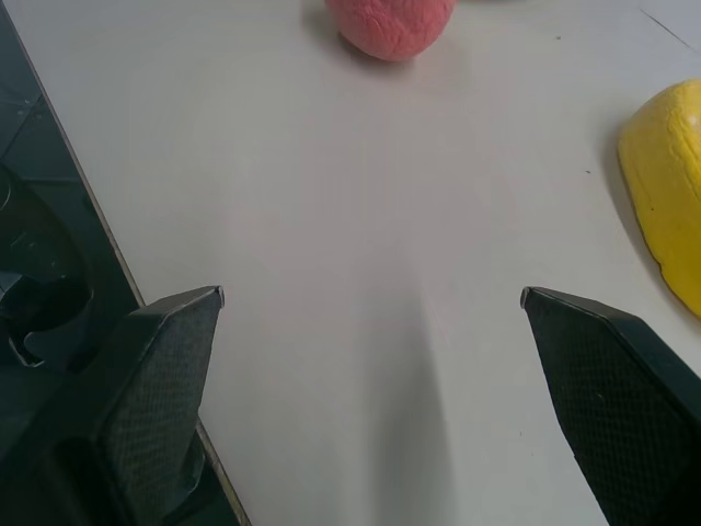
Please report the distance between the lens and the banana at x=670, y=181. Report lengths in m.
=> around 0.182 meters
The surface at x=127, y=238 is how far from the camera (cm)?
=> around 13.9 centimeters
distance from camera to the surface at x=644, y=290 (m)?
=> around 0.176 meters
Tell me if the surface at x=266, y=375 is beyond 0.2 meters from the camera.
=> nope
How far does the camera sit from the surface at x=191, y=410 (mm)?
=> around 80 millimeters
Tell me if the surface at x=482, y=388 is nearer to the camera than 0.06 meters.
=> nope
